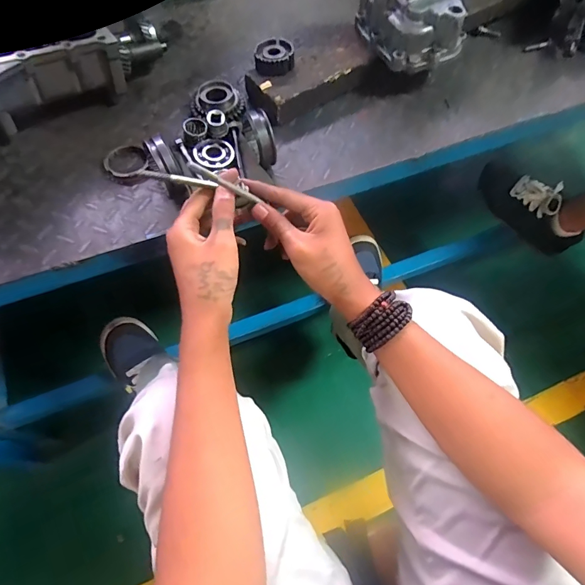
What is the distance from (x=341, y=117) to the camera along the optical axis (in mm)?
605

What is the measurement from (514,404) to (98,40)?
2.089ft

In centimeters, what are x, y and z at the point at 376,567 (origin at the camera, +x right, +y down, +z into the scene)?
(10.8, 35.5, 51.9)

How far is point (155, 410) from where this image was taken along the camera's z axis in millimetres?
390

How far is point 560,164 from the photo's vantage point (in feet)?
4.34

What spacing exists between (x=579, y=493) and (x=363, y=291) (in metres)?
0.24

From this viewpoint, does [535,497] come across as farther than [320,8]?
No

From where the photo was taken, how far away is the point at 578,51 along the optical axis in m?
0.66

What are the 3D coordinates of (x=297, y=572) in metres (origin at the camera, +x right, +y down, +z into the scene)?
(0.005, 0.267, 0.383)

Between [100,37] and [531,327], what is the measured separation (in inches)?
55.30

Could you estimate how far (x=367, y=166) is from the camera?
0.56 meters

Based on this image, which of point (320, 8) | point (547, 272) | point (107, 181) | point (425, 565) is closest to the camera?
point (425, 565)

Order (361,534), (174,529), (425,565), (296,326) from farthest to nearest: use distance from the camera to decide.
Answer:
(296,326) → (361,534) → (425,565) → (174,529)

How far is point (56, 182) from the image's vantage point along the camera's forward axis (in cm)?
52.8

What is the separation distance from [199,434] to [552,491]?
11.39 inches

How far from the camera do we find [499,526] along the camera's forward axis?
39.1cm

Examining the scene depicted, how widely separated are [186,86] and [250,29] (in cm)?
18.2

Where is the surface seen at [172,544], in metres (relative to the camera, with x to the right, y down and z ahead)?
(-0.092, 0.193, 0.307)

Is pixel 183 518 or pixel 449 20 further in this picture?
pixel 449 20

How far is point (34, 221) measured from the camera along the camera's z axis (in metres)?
0.50

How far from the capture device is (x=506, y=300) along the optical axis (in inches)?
53.73

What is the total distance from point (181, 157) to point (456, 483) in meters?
0.50
